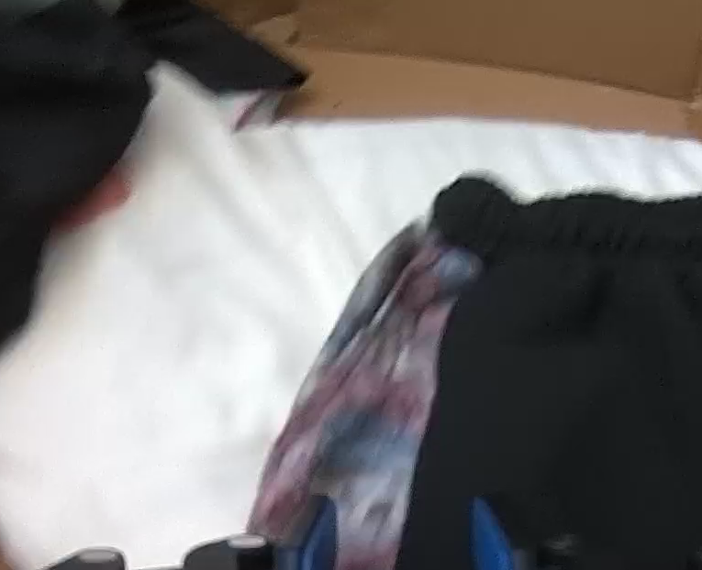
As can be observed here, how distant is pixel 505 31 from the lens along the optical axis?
0.438m

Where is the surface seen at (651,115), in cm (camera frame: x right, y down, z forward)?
(19.3, -11.4, 40.7)

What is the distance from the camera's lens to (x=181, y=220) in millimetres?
258

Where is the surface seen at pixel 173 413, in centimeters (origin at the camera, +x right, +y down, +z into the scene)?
(-5.5, 3.9, 20.6)

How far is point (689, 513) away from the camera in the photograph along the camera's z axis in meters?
0.144

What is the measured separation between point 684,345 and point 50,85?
0.233 metres

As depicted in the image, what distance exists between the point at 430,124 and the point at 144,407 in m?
0.203

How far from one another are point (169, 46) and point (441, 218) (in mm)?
233

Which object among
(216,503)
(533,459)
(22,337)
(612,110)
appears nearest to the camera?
(533,459)

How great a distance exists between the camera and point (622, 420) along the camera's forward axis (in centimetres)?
16.5

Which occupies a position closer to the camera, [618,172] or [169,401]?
[169,401]

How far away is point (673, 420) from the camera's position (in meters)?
0.163

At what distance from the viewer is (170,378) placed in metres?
0.214

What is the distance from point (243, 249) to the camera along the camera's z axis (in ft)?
0.837

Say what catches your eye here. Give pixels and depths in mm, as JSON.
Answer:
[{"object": "floral panel", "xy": [355, 400], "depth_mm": 175}, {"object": "white sheet", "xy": [191, 291], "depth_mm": 237}]

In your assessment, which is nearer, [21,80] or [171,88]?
[21,80]

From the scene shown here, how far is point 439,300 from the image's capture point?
7.86 inches

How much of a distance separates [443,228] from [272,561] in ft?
0.462
